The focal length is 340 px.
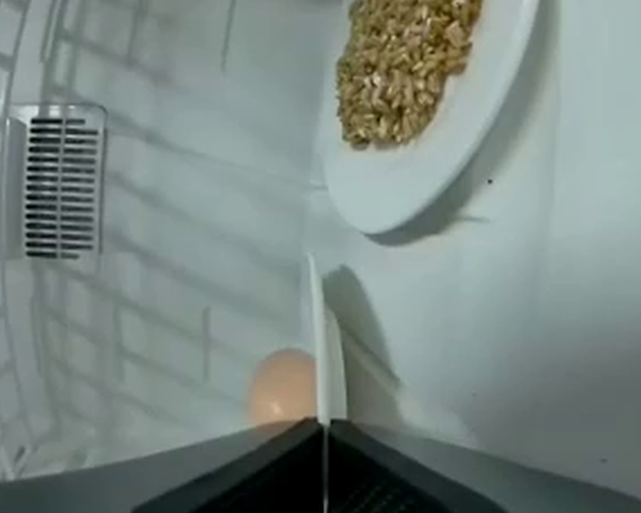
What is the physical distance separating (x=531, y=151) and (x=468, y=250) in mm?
32

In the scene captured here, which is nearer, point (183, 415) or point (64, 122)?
point (64, 122)

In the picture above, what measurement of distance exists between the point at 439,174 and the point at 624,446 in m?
0.08

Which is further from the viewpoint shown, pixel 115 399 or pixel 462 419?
pixel 115 399

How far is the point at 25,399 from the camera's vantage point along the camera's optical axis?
18.3 centimetres

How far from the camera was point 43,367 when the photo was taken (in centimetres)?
19.3

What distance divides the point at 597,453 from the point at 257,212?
7.96 inches

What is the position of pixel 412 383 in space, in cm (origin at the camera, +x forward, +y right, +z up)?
(12.1, 3.4, -4.8)

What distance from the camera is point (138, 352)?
21.0 cm

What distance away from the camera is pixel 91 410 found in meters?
0.20

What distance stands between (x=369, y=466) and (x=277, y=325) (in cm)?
15.6

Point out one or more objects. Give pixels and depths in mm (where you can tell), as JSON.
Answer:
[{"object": "egg", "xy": [275, 388]}, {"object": "small white plate", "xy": [316, 338]}, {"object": "open fridge", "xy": [601, 212], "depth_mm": 57}]

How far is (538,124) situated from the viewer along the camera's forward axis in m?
0.07

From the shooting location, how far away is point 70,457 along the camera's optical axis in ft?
0.59

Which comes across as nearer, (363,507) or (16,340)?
(363,507)

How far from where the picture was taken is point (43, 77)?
0.546 ft

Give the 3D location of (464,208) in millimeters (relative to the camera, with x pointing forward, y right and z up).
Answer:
(91, 41, 14)

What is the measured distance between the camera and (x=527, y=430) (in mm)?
69
